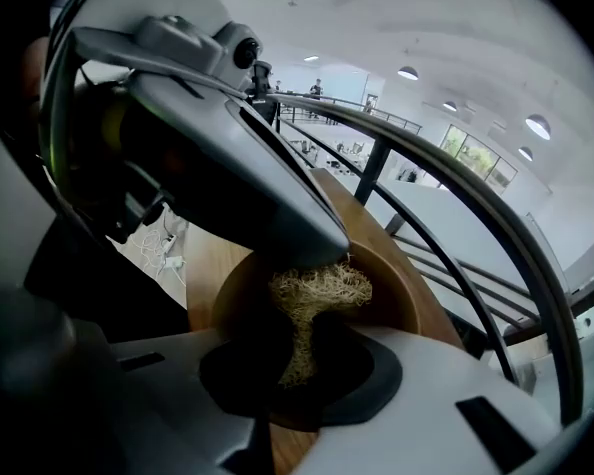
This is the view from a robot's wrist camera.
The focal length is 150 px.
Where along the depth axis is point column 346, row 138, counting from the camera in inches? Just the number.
166.3

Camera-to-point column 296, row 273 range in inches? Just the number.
3.7

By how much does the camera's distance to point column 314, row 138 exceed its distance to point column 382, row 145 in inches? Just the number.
17.1

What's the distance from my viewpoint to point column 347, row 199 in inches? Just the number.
21.9

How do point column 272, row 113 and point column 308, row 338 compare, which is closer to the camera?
point column 308, row 338

